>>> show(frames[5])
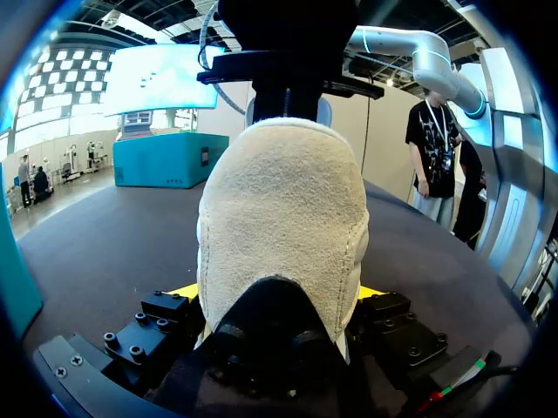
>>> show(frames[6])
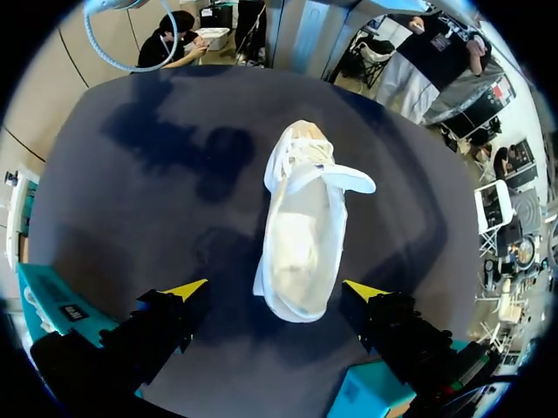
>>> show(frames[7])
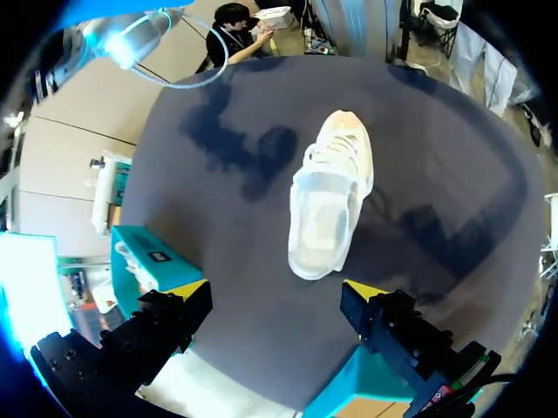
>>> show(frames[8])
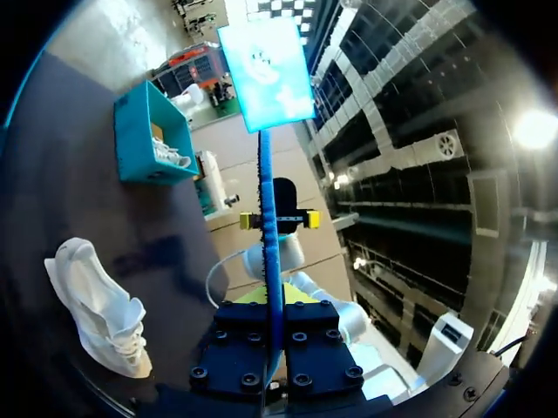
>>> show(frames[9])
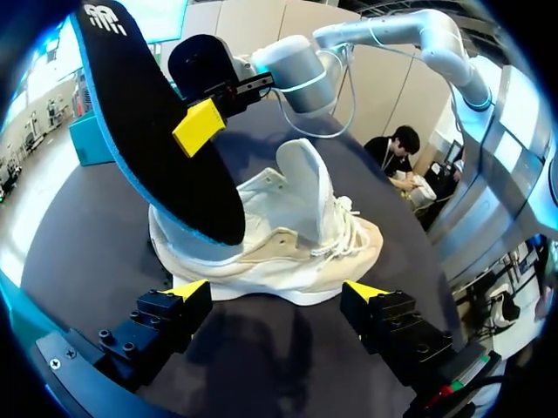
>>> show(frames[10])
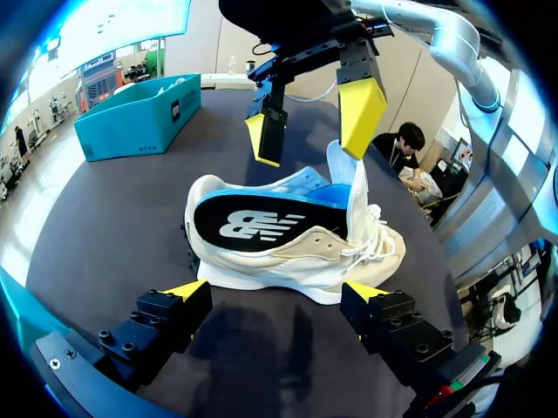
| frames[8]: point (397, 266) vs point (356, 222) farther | point (356, 222) |
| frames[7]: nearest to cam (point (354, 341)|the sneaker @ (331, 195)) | the sneaker @ (331, 195) |
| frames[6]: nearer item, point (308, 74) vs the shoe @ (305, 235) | the shoe @ (305, 235) |
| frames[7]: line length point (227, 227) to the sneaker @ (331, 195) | 260 millimeters |
